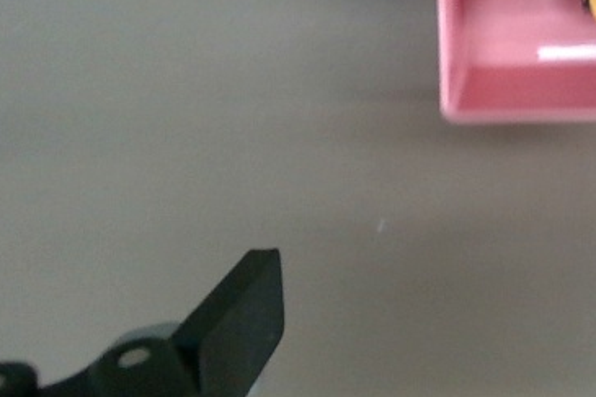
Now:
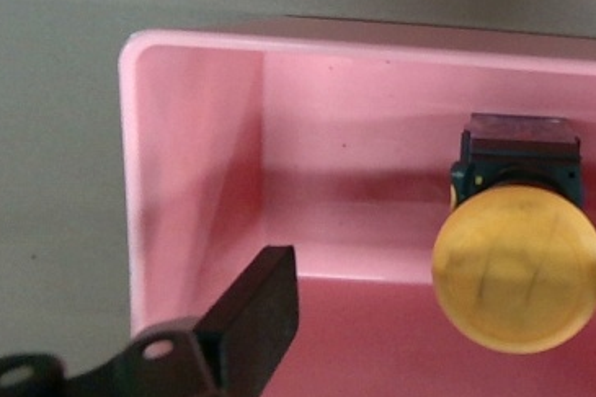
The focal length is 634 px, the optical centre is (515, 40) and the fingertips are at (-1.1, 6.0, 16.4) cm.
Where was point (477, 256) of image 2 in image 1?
out of view
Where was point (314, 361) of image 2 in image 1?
[519, 88]
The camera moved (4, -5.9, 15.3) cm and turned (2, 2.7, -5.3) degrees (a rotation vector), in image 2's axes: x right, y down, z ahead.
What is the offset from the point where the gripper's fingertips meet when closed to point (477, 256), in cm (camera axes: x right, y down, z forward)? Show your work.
Same point in image 1: out of view, so can't triangulate
Estimated depth: about 13.9 cm
Right of the camera = (x - centre x) * depth / focal length = (477 - 515) * 13.9 / 634 = -0.8 cm
Down from the camera = (y - centre y) * depth / focal length = (256 - 40) * 13.9 / 634 = 4.7 cm
From the fingertips = (right, down, depth) - fingertips = (-0.8, 4.7, 13.9) - (-1.1, 6.0, 16.4) = (0.3, -1.3, -2.5) cm
Is that point where the fingertips would close? maybe
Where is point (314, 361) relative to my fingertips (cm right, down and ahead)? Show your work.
Same point in image 1: (519, 88)
Lens distortion: small
Without the rotation = (519, 88) rotated by (-2, -2.7, 5.3) degrees = (484, 109)
Parallax in y = 109 - 361 = -252 px
Pixels from centre = 109 - 40 = 69 px
Depth = (focal length * move down - pixels from centre * move ahead) / parallax = (634 * (-5.9) - 69 * 15.3) / (-252) = (-3740.6 - 1055.7) / (-252) = -4796.3 / (-252) = 19.0 cm
Right of the camera = (x - centre x) * depth / focal length = (314 - 515) * 19.0 / 634 = -6.0 cm
Down from the camera = (y - centre y) * depth / focal length = (361 - 40) * 19.0 / 634 = 9.6 cm
From the fingertips = (right, down, depth) - fingertips = (-6.0, 9.6, 19.0) - (-1.1, 6.0, 16.4) = (-4.9, 3.6, 2.6) cm
Is that point where the fingertips would close? no
